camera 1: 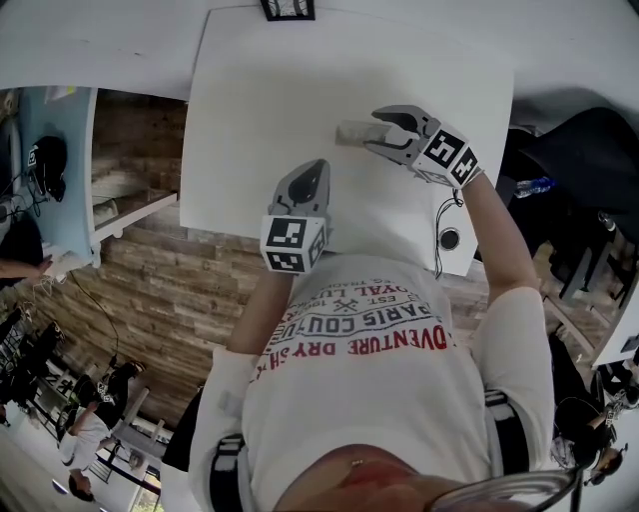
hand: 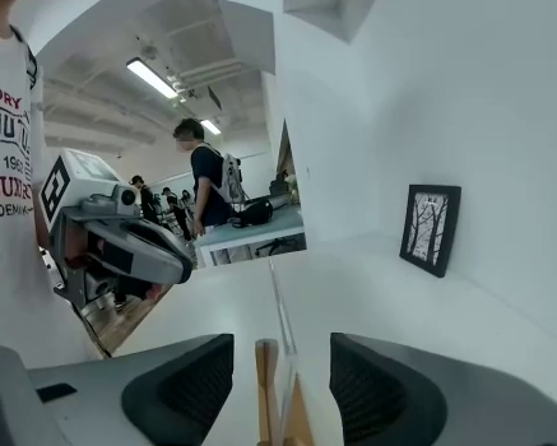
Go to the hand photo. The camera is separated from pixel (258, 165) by 463.8 cm.
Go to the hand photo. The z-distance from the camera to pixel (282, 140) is 198.8 cm.
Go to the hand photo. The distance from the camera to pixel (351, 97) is 46.2 cm.
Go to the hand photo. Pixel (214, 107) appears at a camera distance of 351.6 cm.
